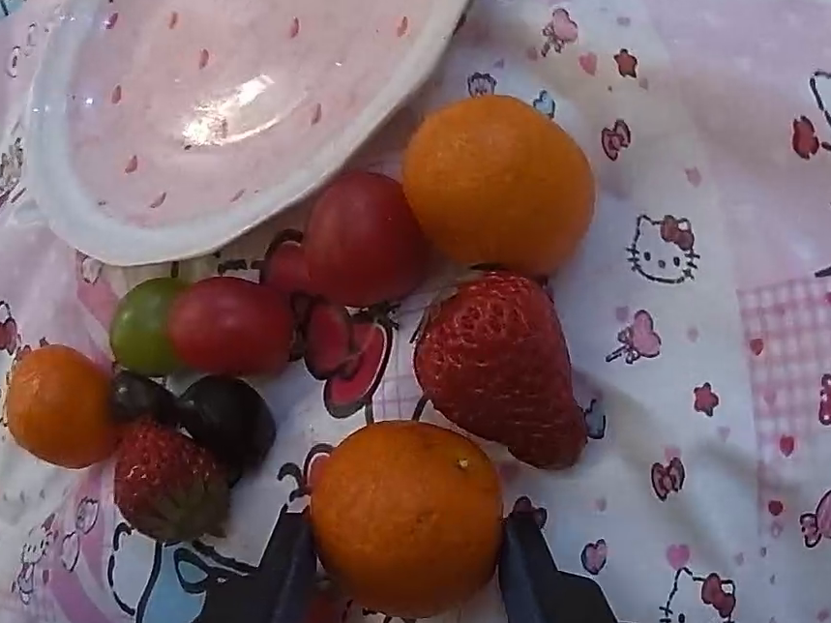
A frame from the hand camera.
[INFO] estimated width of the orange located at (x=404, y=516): 38 millimeters
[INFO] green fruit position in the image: (x=142, y=322)
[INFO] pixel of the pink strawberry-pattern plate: (x=257, y=64)
